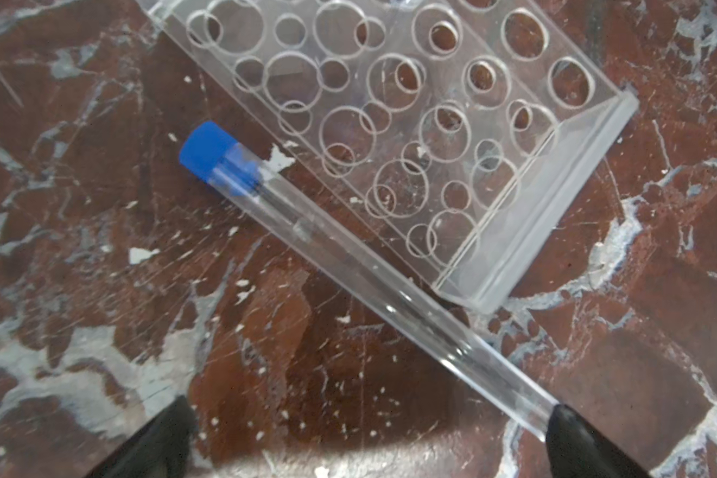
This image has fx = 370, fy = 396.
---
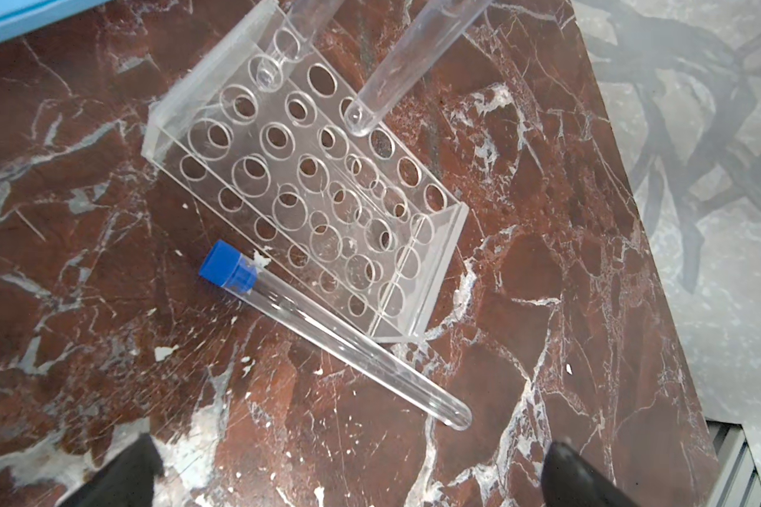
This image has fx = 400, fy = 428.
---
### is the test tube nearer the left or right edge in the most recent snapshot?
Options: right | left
left

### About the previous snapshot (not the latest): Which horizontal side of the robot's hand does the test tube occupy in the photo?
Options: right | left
left

